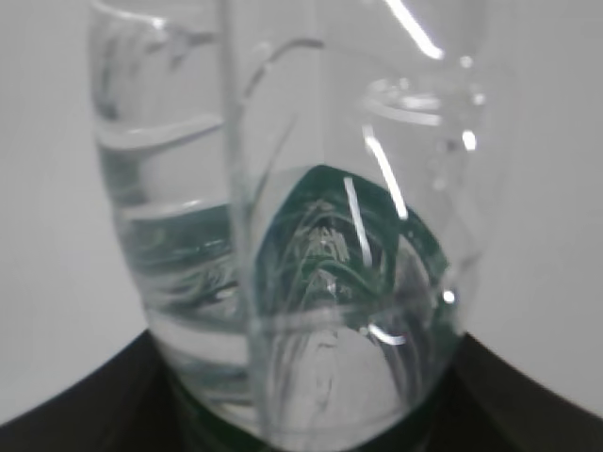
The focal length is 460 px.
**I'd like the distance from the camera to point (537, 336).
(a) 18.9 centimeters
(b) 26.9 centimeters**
(b) 26.9 centimeters

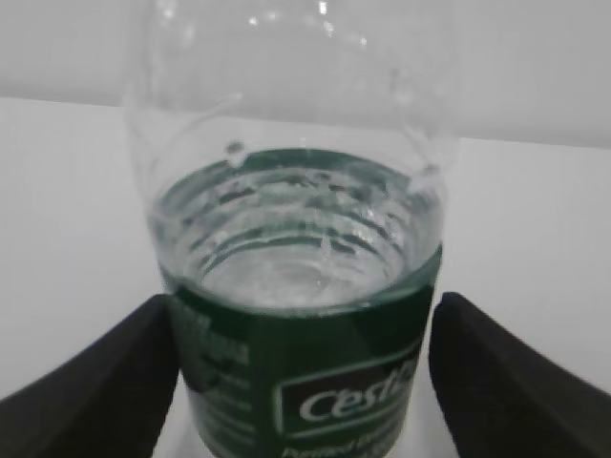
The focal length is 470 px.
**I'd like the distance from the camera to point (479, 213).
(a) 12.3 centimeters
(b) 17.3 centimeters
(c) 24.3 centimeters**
(c) 24.3 centimeters

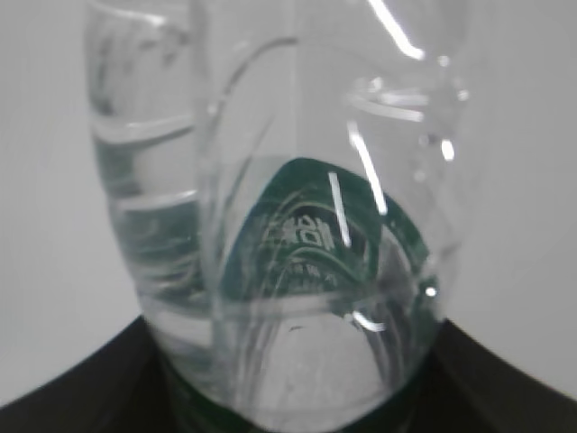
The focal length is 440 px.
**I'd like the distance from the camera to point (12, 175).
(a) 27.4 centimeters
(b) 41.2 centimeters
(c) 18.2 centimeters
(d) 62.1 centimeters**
(a) 27.4 centimeters

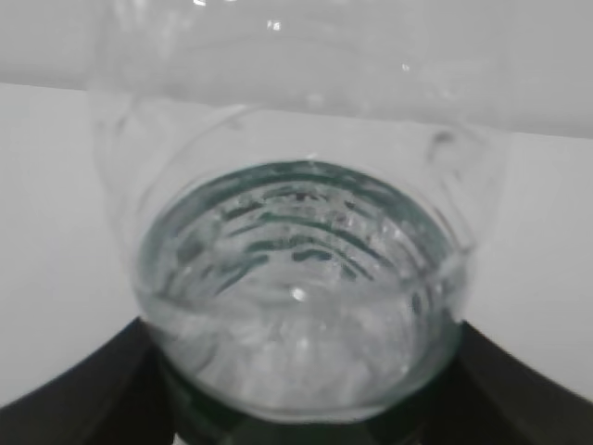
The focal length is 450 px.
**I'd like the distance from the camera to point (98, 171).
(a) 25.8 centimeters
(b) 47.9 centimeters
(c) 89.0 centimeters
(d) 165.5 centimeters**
(a) 25.8 centimeters

